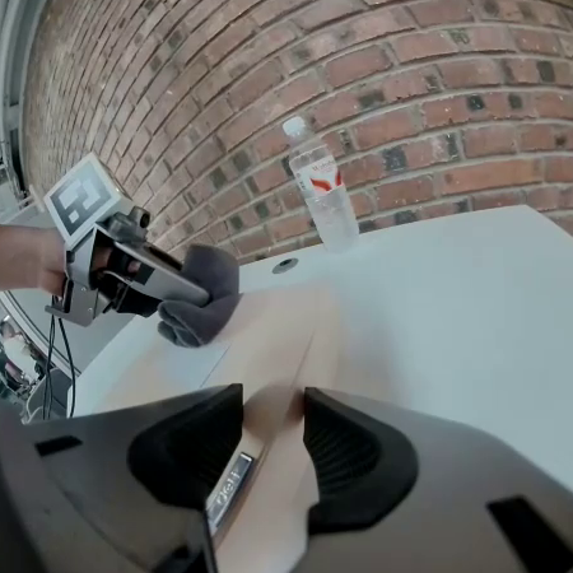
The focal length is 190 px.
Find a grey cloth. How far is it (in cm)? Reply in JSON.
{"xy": [187, 325], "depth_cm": 17.6}
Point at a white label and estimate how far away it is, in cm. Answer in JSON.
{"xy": [317, 177], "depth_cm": 25.5}
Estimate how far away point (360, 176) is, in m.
0.304
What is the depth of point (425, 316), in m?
0.157
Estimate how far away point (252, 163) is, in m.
0.365
